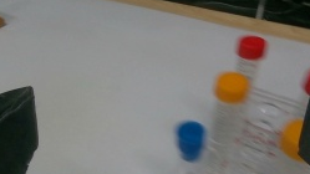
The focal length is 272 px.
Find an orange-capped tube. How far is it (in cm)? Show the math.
Pixel: (232, 87)
Endpoints: (215, 108), (241, 110)
Size in the image = sqrt((241 - 215)^2 + (110 - 108)^2) = 26 px
Physical size: about 1.6 cm
Distance = focal length * physical size / size in the image = 272 * 1.6 / 26 = 16.7 cm
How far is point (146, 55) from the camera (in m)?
0.425
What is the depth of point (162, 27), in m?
0.495
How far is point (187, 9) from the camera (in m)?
0.603
